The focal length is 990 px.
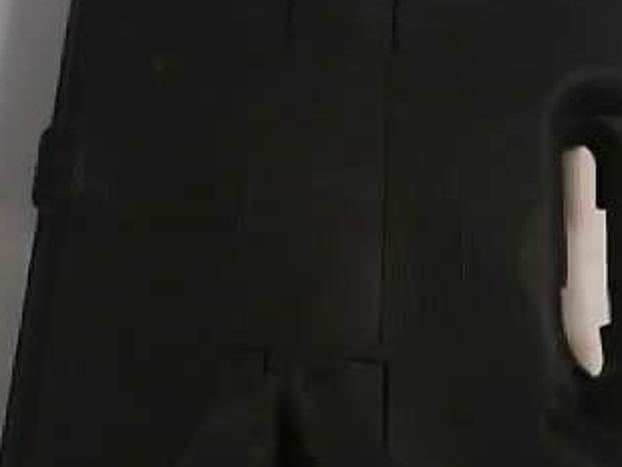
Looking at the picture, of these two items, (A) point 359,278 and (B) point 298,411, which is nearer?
(B) point 298,411

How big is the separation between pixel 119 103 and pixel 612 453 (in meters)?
0.191

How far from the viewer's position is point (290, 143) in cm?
31.5

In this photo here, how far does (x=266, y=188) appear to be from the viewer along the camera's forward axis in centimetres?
31.0

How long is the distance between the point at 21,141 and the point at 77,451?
5.66 inches

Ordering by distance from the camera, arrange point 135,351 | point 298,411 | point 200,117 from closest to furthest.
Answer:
point 298,411
point 135,351
point 200,117

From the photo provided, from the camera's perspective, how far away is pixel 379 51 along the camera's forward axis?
330 mm

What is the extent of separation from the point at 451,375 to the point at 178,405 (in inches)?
3.28

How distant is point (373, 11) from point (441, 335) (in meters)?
0.111

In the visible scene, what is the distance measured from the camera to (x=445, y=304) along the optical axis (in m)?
0.310

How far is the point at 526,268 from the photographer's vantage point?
0.319m

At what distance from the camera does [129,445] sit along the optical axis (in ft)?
0.923

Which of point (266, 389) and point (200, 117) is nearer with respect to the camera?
point (266, 389)

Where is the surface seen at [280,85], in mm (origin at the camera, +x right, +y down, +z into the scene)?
(-10, -48, 320)

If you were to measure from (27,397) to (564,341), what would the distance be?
166mm

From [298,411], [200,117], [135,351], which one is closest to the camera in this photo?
[298,411]

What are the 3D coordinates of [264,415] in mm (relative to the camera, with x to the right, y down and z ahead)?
(-5, 19, 103)

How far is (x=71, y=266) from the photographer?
292 mm

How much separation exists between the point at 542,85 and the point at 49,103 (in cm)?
18.5

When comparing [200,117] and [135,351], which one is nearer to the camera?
[135,351]

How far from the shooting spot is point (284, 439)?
102 millimetres

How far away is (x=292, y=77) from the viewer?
32.2cm

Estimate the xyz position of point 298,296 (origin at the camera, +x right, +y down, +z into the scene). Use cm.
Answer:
(-0.4, 1.9, 30.2)
